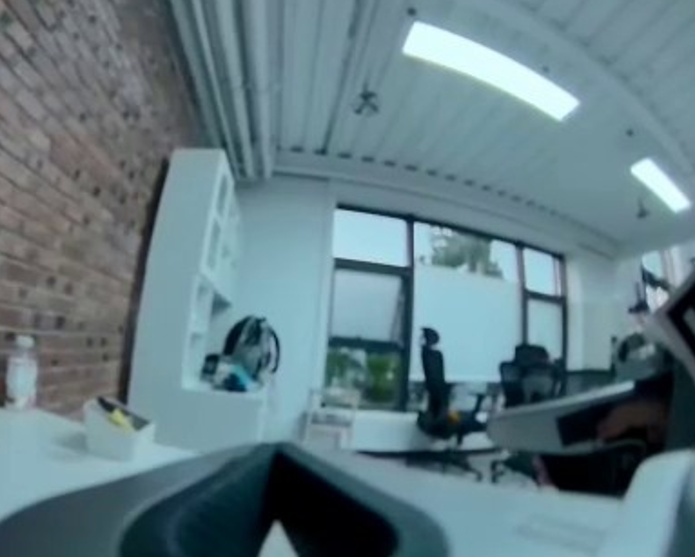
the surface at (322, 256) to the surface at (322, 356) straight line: 3.0 ft.
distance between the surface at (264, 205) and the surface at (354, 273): 3.7 ft.
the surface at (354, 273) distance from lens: 9.5 ft.
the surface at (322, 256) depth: 8.5 ft.
